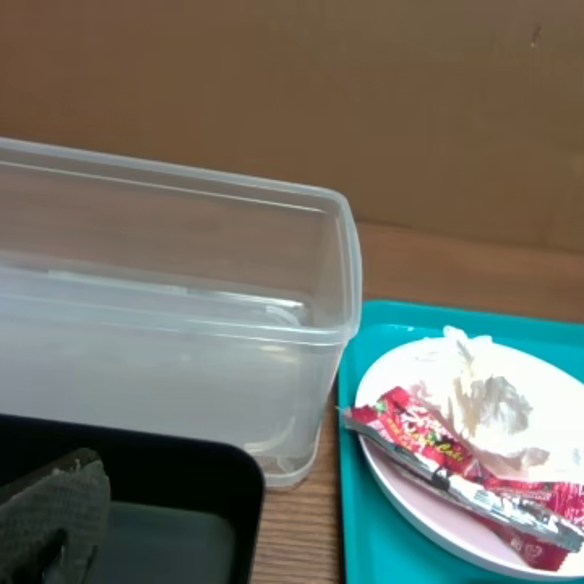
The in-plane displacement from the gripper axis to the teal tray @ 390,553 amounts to 1.5 cm to the right and 16.4 cm down.
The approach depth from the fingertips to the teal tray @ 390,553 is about 11.1 cm.
